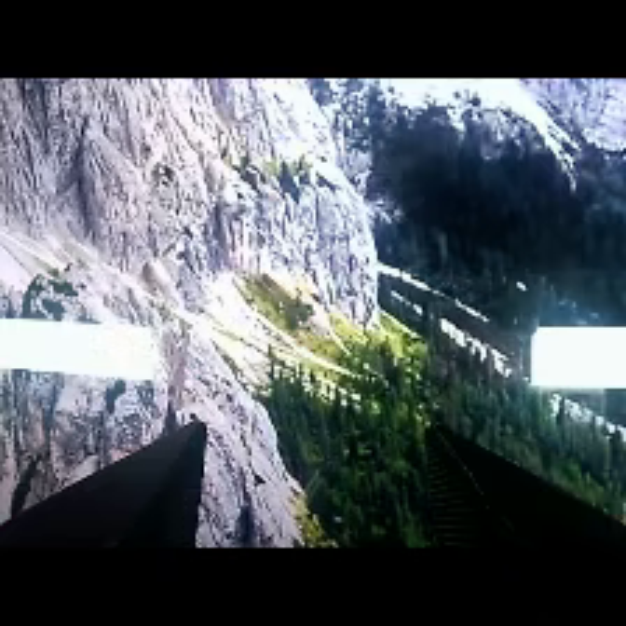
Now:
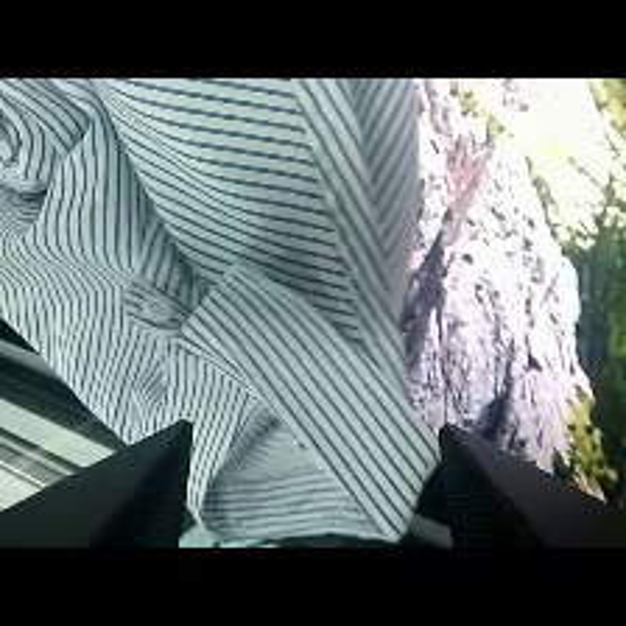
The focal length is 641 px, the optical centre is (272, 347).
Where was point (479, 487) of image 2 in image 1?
on the gripper
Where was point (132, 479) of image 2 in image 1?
on the gripper
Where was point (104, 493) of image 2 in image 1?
on the gripper
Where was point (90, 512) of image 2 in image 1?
on the gripper
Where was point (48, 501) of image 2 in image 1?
on the gripper
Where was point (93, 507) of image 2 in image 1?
on the gripper
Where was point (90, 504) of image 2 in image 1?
on the gripper
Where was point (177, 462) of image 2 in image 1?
on the gripper
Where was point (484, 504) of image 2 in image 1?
on the gripper
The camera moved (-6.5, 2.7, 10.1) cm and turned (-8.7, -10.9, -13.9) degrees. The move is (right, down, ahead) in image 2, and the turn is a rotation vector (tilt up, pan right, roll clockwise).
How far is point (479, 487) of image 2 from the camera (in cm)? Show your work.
In image 1: it moves with the camera, so can't triangulate
Estimated depth ≈ 14.2 cm
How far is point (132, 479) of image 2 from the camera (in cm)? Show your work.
In image 1: it moves with the camera, so can't triangulate
Estimated depth ≈ 12.9 cm
